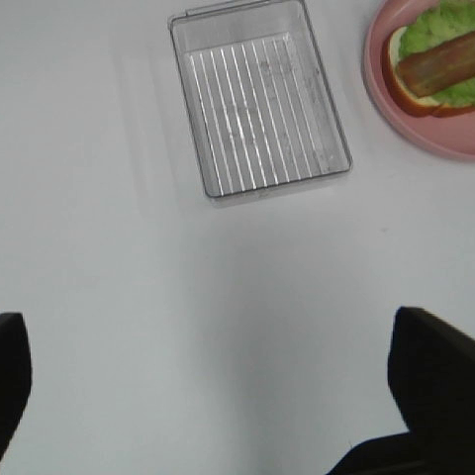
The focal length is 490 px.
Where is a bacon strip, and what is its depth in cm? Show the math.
Pixel: (429, 71)
Edges: (456, 38), (472, 76)
Apparent size = sqrt((472 - 456)**2 + (76 - 38)**2) = 41 px
Physical size ~ 4.2 cm
Depth = focal length * physical size / apparent size = 490 * 4.2 / 41 = 50.2 cm
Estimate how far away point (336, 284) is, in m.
0.448
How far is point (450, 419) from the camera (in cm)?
9.6
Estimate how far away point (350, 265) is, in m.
0.452
